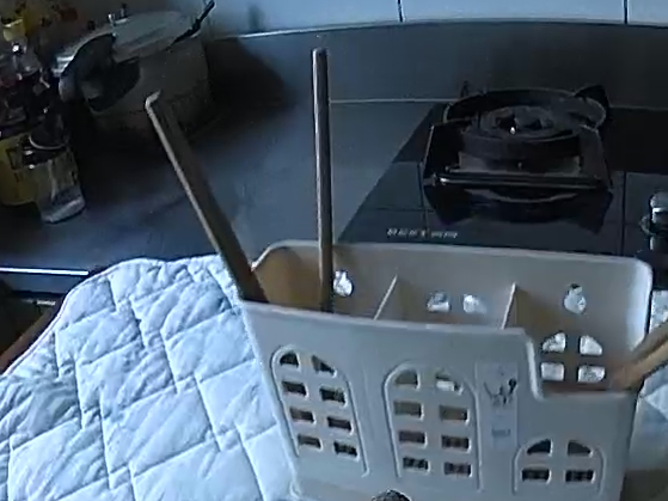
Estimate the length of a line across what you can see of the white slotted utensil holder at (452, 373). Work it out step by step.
Actual span ≈ 18.2 cm
Opposite edges: (264, 376), (634, 404)
Span in pixels = √((634 − 264)² + (404 − 376)²) = 371 px
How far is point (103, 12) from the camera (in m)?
1.140
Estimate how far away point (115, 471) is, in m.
0.473
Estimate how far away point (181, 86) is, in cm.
101.0
